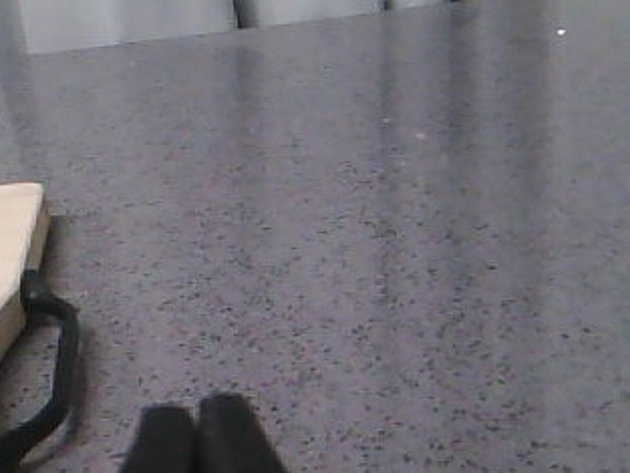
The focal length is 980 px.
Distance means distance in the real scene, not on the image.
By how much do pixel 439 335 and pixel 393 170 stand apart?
0.463ft

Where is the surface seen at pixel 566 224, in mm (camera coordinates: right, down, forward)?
(93, -5, 382)

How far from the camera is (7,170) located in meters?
0.485

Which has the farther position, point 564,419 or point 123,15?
point 123,15

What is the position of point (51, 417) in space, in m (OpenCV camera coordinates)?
(-0.073, 0.050, 0.268)

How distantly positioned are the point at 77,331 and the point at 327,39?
0.405 m

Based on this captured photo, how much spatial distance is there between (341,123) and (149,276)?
176 mm

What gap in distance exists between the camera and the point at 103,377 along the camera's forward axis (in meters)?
0.306

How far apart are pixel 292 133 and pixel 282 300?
17.4 cm

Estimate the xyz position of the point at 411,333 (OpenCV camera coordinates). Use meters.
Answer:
(0.030, 0.031, 0.319)

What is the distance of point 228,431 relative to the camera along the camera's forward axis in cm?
10.3

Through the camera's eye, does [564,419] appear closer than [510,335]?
Yes

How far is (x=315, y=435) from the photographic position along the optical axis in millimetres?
274

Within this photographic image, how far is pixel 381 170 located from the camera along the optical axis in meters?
0.446

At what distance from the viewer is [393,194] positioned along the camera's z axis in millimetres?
421

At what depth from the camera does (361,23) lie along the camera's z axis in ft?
2.312

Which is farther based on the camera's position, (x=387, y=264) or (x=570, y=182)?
(x=570, y=182)

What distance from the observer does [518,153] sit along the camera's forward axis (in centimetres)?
45.0

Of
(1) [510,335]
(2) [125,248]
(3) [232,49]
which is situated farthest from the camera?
(3) [232,49]

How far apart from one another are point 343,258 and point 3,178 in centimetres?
20.1

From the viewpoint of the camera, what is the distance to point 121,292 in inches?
14.04

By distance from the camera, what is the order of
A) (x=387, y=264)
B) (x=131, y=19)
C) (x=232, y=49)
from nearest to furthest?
(x=387, y=264), (x=232, y=49), (x=131, y=19)

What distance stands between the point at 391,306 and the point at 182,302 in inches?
2.88
